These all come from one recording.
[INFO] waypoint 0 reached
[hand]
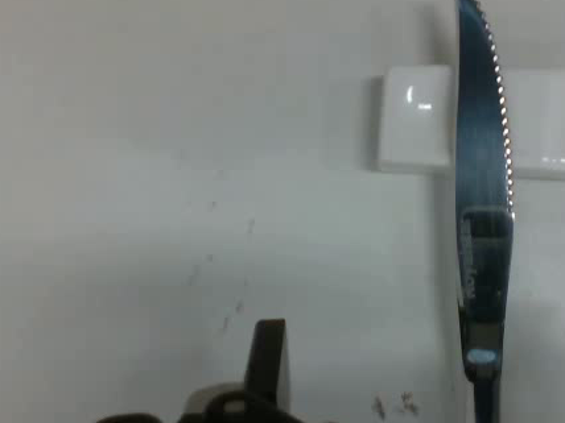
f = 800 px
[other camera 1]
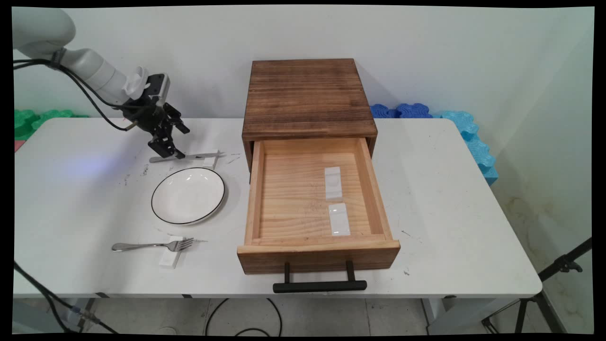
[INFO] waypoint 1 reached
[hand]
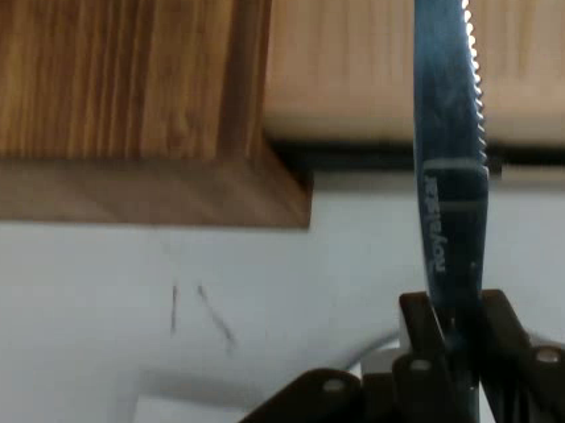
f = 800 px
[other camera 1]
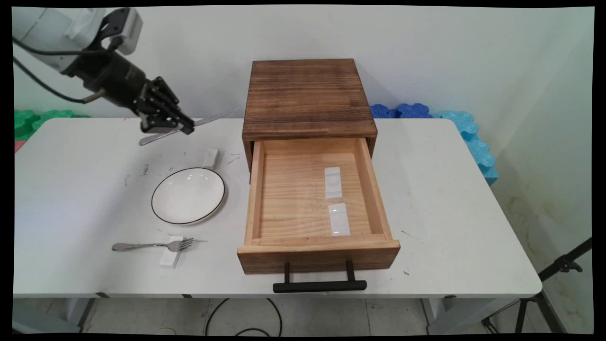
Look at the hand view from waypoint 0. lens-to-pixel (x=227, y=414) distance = 0.131 meters
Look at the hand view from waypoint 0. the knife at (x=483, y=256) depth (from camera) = 0.231 meters
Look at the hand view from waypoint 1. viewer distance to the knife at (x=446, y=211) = 0.177 meters
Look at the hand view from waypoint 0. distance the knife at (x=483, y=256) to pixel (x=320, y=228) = 0.056 meters
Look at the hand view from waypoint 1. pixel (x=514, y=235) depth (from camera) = 0.450 meters
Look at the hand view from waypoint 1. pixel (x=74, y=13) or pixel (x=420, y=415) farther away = Pixel (x=74, y=13)
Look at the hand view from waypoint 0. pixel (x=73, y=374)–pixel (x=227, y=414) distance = 0.159 meters
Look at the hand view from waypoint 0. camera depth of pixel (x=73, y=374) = 0.275 meters
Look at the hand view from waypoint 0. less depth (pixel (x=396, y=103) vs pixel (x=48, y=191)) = Pixel (x=396, y=103)
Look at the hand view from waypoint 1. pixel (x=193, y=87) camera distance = 0.351 meters
